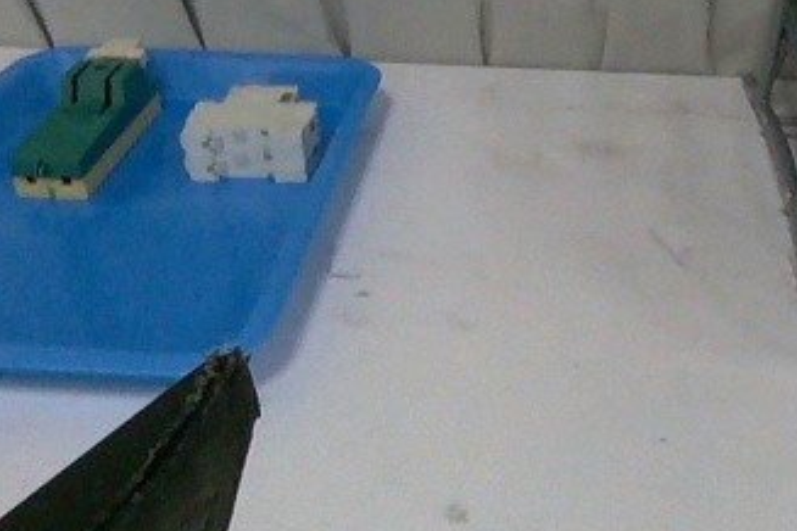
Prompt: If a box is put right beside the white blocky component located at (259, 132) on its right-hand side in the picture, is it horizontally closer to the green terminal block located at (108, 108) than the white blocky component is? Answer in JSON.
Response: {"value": "no"}

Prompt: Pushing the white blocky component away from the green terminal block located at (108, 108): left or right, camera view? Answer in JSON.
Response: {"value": "right"}

